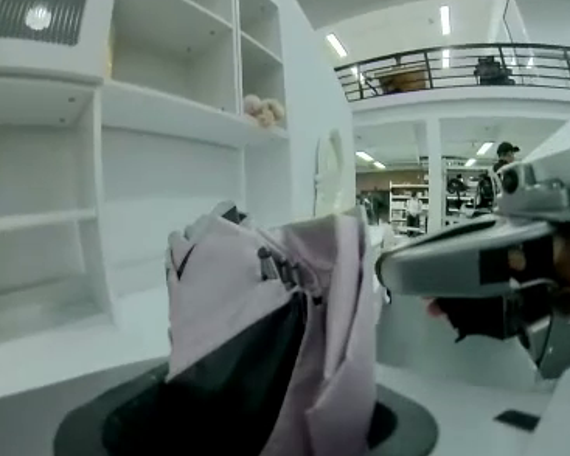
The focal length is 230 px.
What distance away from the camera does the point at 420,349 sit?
1612 millimetres

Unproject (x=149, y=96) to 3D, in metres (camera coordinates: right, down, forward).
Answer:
(-0.282, -0.291, 0.419)

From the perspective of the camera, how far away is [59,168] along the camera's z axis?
1.368ft

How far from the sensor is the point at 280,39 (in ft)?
2.730

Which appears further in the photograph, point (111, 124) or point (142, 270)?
point (142, 270)

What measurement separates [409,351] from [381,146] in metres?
4.296

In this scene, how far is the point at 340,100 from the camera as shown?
219.4 centimetres

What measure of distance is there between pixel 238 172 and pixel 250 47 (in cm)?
50.3

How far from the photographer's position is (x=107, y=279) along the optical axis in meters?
0.365

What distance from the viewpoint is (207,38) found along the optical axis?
0.626 meters

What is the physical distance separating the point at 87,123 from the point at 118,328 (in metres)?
0.427

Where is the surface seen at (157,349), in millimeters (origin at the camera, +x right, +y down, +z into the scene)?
(-221, 220, 347)

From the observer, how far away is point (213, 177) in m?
0.885

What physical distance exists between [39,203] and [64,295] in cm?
24.6

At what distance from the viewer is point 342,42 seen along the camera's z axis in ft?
13.790

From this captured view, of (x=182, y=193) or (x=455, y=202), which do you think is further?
(x=455, y=202)

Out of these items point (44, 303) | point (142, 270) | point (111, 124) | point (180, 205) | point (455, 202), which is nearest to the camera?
point (44, 303)

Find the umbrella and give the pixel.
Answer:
(283, 335)
